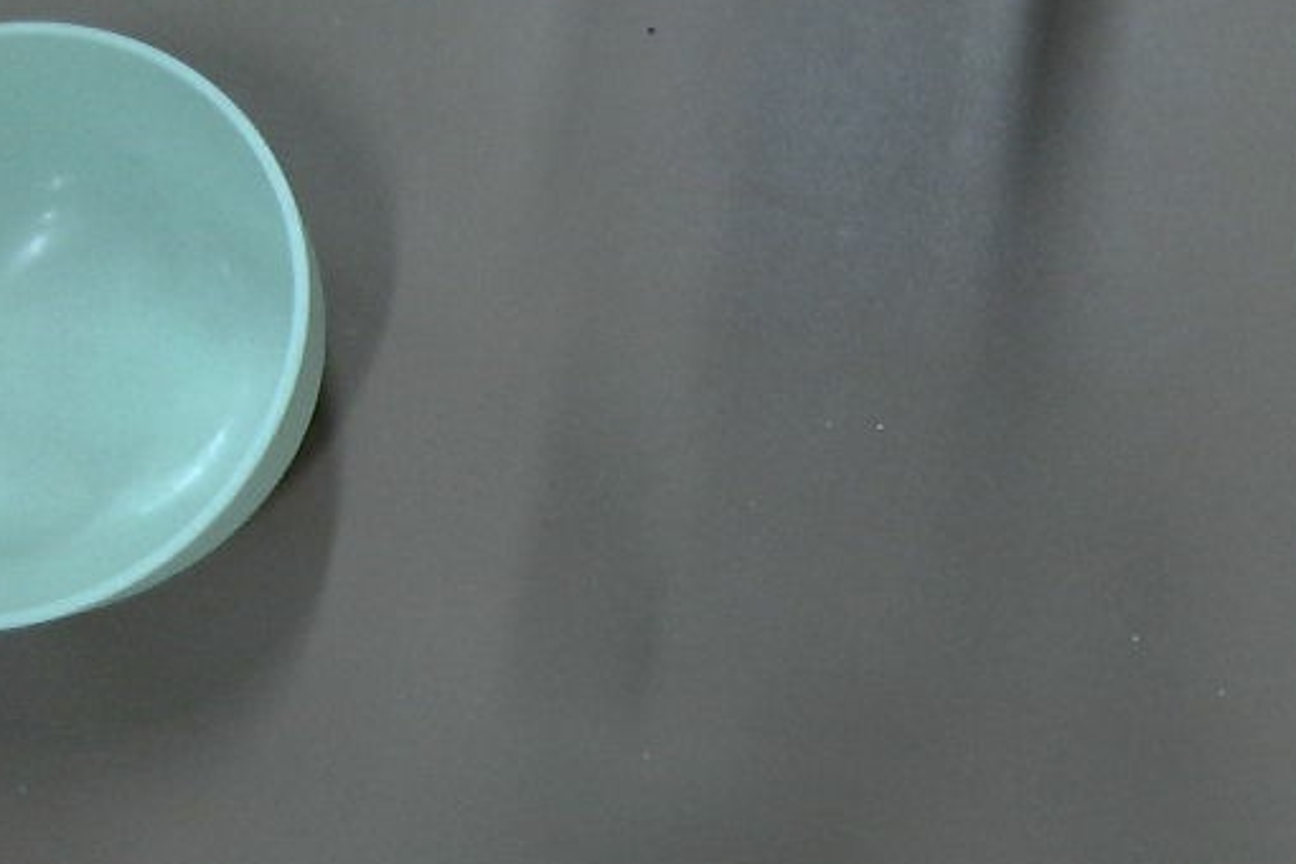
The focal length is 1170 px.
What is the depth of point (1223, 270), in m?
0.307
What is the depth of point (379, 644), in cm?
29.5
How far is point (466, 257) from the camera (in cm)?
31.1
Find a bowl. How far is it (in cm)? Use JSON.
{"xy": [133, 268], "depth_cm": 30.5}
